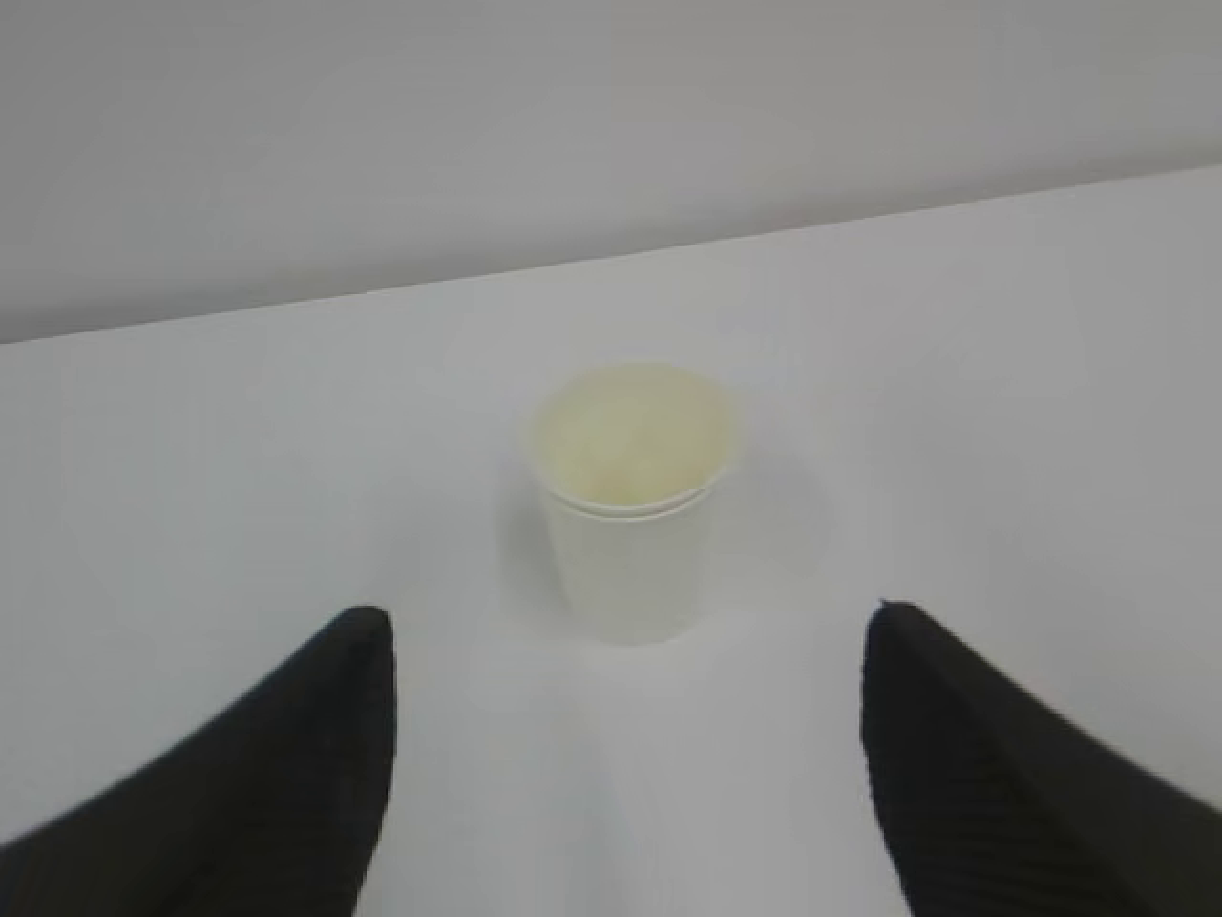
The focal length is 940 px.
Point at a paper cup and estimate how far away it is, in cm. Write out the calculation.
Position in the image: (631, 447)
Edge pixels: (589, 628), (650, 364)
Size in the image = sqrt((650 - 589)**2 + (628 - 364)**2) = 271 px
Real size ~ 9.9 cm
Depth = focal length * real size / size in the image = 940 * 9.9 / 271 = 34.3 cm
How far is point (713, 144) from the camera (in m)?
0.54
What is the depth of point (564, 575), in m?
0.34
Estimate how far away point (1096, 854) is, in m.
0.07
